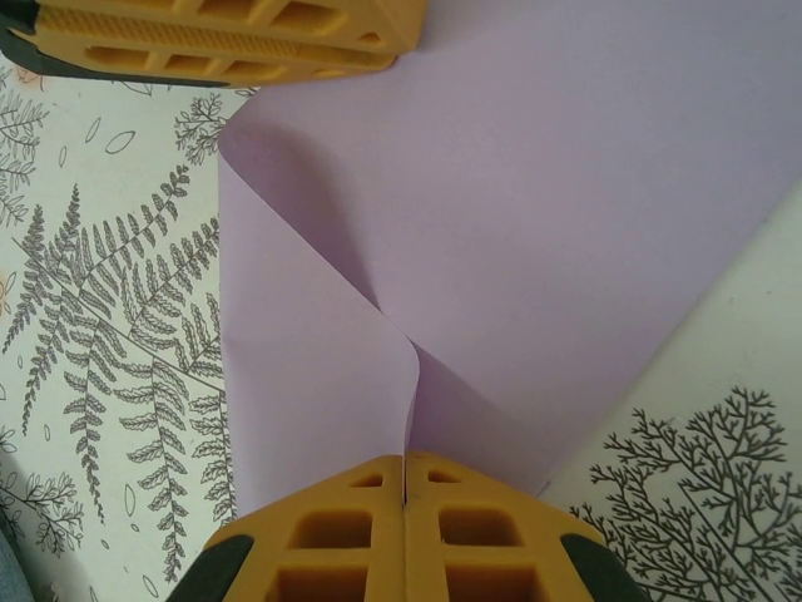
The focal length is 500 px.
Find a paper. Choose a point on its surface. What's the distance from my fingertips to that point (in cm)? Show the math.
Where the fingertips would meet: pixel (405, 480), depth ≈ 9.4 cm
Paper: pixel (533, 191), depth ≈ 9.0 cm
Ahead = object depth − fingertip depth = 9.0 − 9.4 = -0.4 cm
Right of the fingertips ≈ 2.3 cm
Down from the fingertips ≈ -5.4 cm
Straight-line distance = √(ahead² + right² + down²) = √((-0.4)² + 2.3² + (-5.4)²) = 5.9 cm
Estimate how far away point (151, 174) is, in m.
0.134
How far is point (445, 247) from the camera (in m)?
0.097
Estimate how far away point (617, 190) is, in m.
0.085
